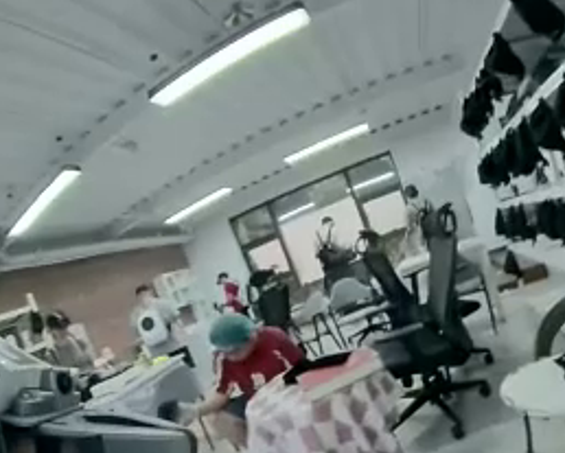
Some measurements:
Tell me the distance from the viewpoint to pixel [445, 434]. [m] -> 1.28 metres.
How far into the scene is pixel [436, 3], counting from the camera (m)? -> 2.66 metres.
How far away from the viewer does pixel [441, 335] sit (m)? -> 1.47 metres.
